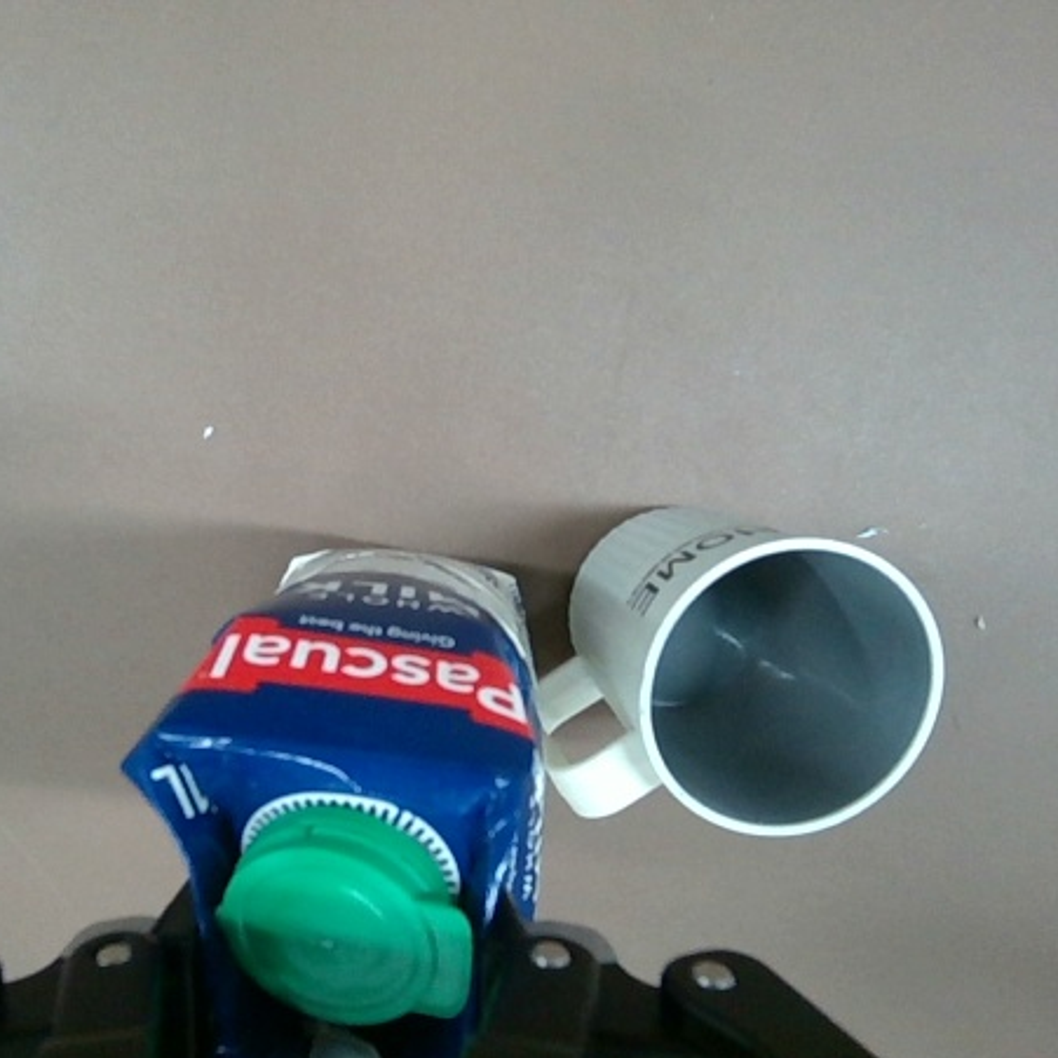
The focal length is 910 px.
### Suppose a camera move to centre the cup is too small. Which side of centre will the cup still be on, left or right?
right

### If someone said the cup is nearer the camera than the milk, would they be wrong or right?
wrong

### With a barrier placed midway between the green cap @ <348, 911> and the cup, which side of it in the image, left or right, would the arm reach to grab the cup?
right

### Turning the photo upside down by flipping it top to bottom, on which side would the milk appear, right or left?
left

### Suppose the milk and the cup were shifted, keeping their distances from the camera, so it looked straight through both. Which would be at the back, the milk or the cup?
the cup

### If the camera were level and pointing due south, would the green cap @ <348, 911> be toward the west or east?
east

